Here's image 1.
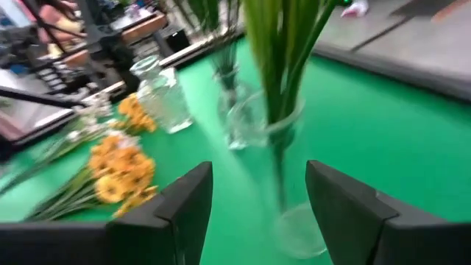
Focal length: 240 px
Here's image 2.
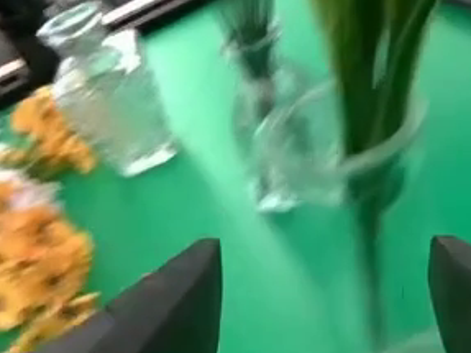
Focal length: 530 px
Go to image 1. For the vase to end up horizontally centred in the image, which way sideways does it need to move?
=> right
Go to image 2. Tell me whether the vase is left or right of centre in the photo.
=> left
